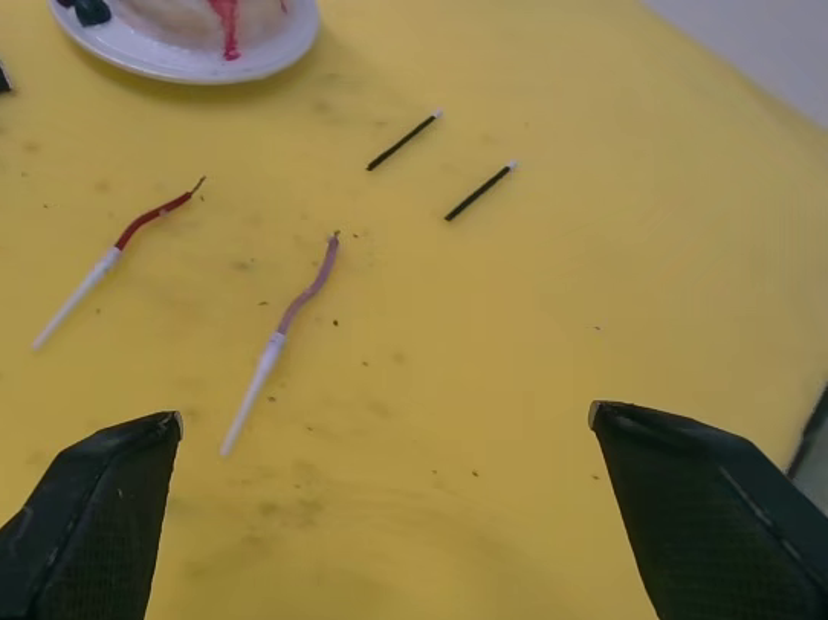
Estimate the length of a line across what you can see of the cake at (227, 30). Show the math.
Real size ≈ 6.0 cm
Edge pixels: (139, 30), (281, 30)
Size in the image = 281 - 139 = 142 px
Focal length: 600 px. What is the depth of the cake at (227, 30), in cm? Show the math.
Distance = focal length * real size / size in the image = 600 * 6.0 / 142 = 25.4 cm
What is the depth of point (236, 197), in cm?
24.1
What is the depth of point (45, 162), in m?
0.231
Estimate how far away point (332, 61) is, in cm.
29.5
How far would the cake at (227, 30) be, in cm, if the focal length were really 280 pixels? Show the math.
Distance = focal length * real size / size in the image = 280 * 6.0 / 142 = 11.8 cm
